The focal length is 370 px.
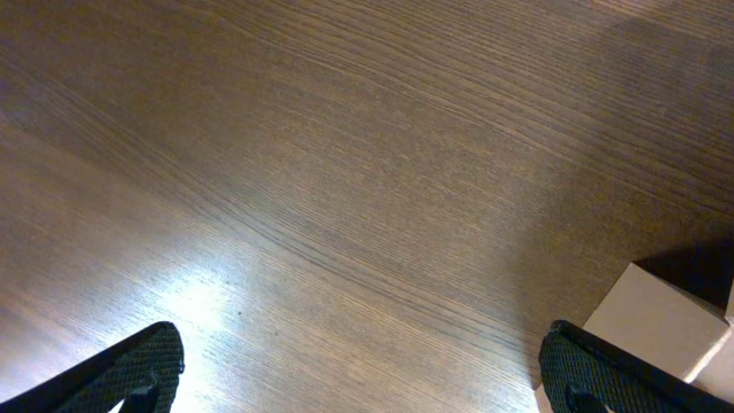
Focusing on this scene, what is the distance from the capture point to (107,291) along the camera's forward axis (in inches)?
15.75

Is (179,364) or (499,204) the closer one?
(179,364)

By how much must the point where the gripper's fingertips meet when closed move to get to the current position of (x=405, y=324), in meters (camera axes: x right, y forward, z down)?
(0.033, 0.232, 0.069)

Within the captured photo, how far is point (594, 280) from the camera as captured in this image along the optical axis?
286 mm

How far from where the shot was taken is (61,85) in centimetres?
37.0

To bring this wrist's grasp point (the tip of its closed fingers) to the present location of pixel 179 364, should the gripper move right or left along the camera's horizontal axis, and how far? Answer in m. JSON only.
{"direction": "left", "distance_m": 0.048}

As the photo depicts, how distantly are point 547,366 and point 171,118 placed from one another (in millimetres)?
365

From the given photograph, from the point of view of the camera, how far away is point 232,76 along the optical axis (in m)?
0.328

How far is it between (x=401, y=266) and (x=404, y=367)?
9.5 centimetres

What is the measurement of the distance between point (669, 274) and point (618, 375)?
10.74 inches

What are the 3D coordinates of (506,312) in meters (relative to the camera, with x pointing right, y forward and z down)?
(0.113, 0.306, 0.087)

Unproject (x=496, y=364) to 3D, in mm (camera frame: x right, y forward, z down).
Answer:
(108, 314, 133)

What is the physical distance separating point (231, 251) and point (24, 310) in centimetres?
29.4

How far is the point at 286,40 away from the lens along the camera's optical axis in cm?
31.2

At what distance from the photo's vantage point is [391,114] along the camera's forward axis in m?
0.301

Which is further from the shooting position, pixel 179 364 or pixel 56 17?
pixel 56 17

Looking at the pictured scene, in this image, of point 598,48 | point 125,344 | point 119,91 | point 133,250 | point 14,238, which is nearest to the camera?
point 125,344

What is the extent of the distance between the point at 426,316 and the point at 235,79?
0.266 meters

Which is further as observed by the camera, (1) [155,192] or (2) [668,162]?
(1) [155,192]

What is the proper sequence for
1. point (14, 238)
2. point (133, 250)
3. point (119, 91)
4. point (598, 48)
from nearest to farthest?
1. point (598, 48)
2. point (119, 91)
3. point (133, 250)
4. point (14, 238)

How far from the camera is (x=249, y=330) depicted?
0.366m

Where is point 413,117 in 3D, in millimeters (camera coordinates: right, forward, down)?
(36, 298, -72)

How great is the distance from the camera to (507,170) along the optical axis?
0.288 m

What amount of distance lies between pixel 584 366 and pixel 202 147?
1.135 feet

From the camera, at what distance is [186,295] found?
377mm

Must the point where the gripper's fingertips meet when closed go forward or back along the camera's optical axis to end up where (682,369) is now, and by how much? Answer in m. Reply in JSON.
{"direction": "forward", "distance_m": 0.094}

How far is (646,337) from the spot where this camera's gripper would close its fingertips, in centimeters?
21.6
